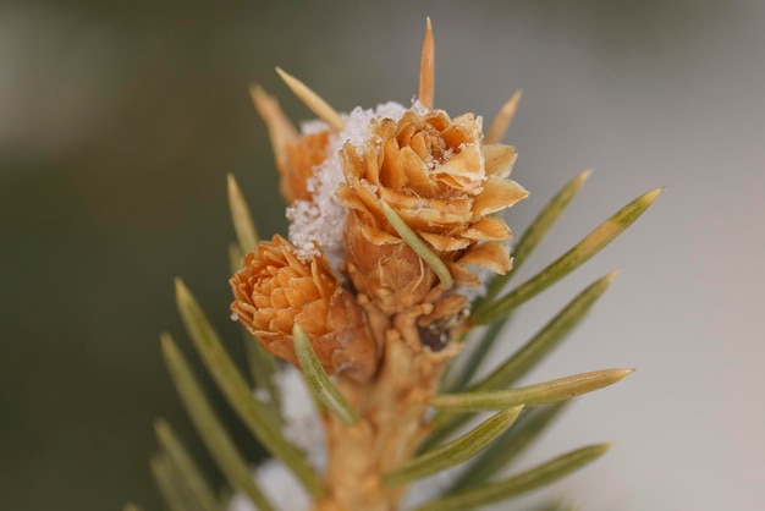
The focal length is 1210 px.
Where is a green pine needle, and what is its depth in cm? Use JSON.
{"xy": [242, 391], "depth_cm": 7.6}
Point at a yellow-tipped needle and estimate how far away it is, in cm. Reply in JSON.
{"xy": [427, 67], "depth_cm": 6.6}
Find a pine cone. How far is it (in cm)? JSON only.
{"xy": [428, 198], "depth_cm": 6.2}
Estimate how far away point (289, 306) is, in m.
0.064
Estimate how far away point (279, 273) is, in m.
0.064
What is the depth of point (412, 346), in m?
0.070
